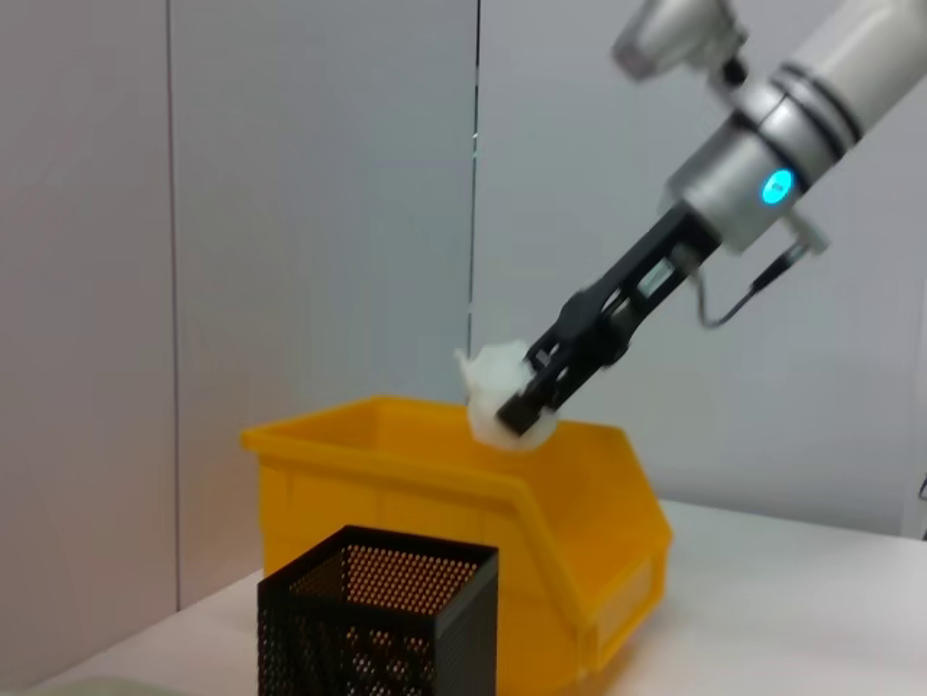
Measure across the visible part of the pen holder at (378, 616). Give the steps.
Actual size ≈ 9.5 cm
Opposite edges: (258, 611), (497, 611)
Size in the image = 497 - 258 = 239 px
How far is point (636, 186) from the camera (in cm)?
82.0
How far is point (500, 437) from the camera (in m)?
0.494
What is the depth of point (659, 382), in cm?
83.1
